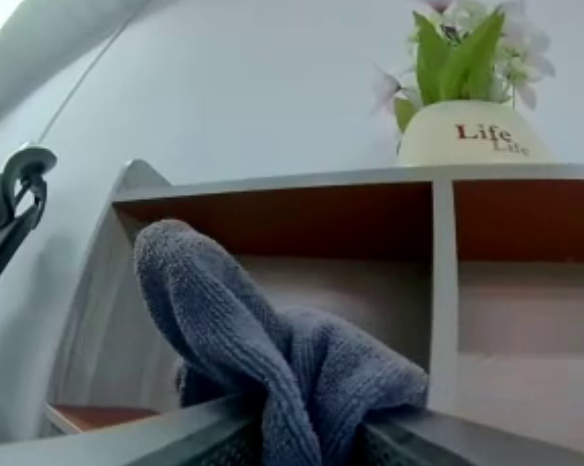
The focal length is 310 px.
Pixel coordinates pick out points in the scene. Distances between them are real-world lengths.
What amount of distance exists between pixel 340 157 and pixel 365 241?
0.563ft

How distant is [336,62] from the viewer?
513 millimetres

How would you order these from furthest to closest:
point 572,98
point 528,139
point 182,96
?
point 182,96 > point 572,98 > point 528,139

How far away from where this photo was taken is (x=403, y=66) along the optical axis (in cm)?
44.7

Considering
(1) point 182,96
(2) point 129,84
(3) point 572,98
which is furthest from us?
(2) point 129,84

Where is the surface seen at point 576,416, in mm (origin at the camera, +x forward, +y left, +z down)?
(171, -230, 147)

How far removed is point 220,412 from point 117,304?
0.917ft

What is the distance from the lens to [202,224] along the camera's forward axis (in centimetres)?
31.0

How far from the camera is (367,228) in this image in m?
0.25

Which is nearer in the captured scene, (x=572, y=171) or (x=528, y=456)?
(x=528, y=456)

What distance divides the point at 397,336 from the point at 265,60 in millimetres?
592

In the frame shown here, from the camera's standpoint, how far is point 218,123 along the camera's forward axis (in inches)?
21.86

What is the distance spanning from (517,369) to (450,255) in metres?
0.16

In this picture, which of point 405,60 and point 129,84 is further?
point 129,84

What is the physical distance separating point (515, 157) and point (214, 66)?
0.70 metres

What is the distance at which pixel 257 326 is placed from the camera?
8.8cm

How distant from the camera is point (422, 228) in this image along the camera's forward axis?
0.749ft

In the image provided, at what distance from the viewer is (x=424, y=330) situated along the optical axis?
0.26 meters

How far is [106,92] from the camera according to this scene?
964 mm

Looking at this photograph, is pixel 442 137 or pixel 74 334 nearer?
pixel 442 137

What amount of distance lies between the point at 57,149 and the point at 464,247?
47.14 inches

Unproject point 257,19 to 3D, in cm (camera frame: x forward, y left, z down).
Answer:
(75.1, 9.7, -57.8)

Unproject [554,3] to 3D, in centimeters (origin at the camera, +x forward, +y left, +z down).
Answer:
(41.0, -50.5, -45.9)
